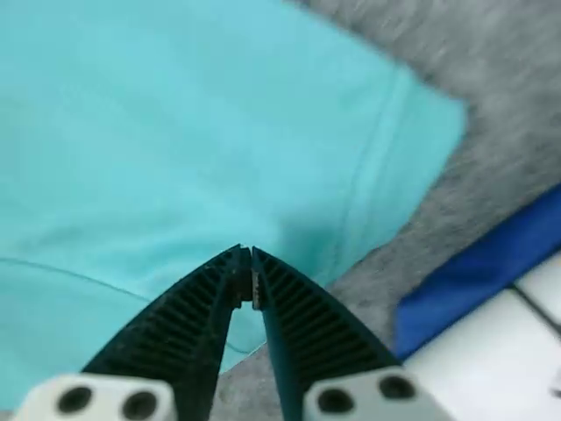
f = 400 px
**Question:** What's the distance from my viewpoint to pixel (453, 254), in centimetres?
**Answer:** 16.3

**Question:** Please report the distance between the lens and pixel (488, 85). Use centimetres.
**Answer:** 13.9

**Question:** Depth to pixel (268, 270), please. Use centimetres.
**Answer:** 12.1

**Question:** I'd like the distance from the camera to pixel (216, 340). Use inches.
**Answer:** 3.9

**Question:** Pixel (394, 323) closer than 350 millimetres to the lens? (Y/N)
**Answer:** Y

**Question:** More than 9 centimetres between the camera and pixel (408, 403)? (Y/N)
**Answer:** N

